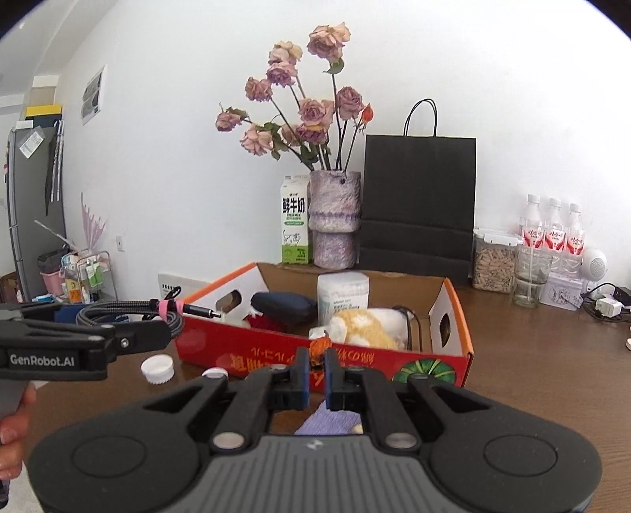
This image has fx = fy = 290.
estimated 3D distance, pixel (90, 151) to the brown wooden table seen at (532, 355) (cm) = 231.0
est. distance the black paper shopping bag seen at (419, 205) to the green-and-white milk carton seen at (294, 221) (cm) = 32.5
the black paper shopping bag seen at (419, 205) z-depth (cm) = 59.5
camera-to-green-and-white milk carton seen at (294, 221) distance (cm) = 75.7
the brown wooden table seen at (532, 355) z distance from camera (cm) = 33.0
